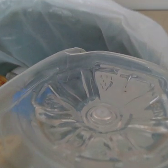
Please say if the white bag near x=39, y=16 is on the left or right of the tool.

left

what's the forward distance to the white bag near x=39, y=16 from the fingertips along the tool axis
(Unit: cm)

approximately 7.3 centimeters

